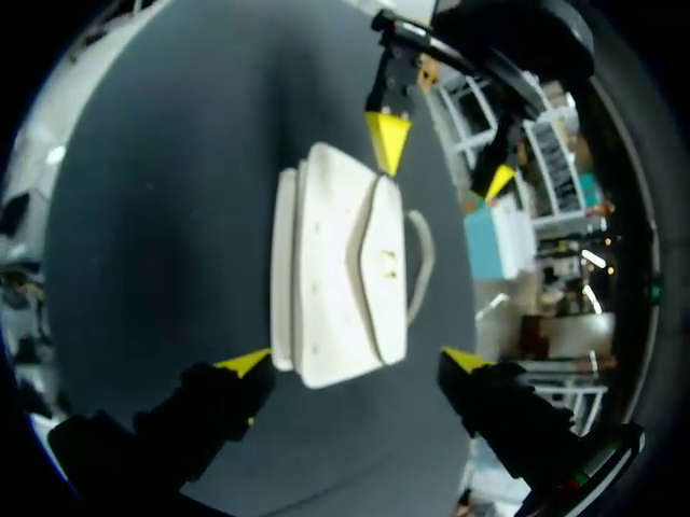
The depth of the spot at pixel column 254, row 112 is 20cm.
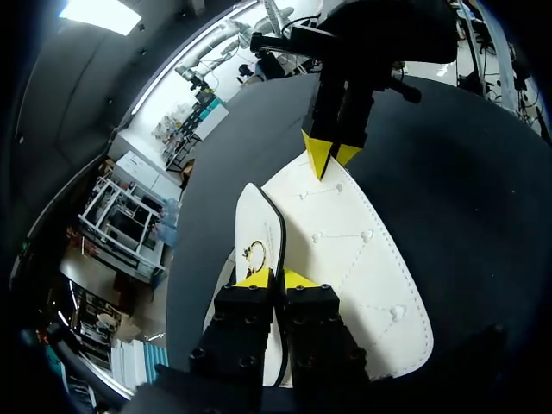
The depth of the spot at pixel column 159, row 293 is 242cm.
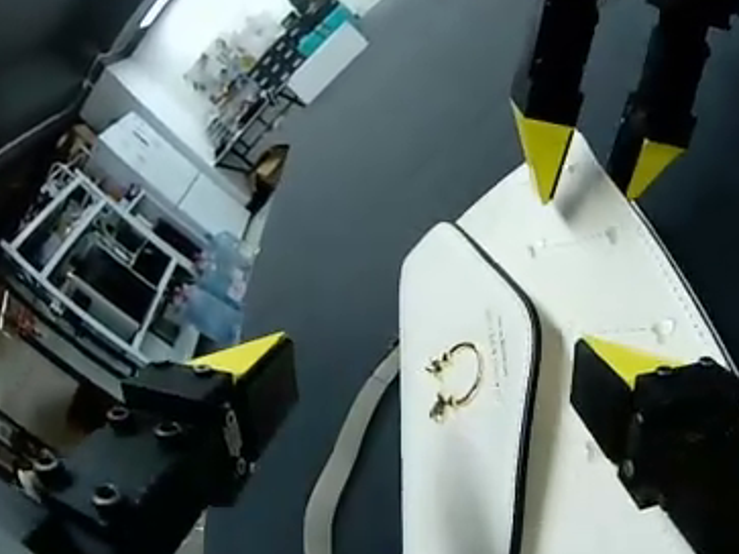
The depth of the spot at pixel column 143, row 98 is 440cm.
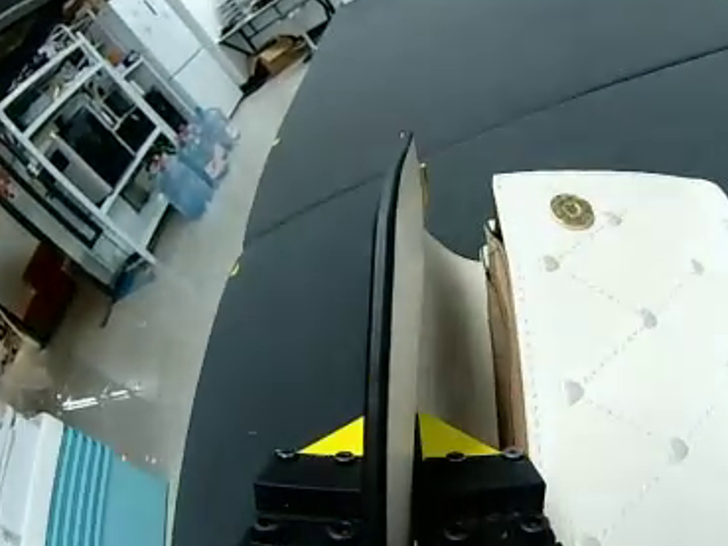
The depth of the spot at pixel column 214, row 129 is 336cm.
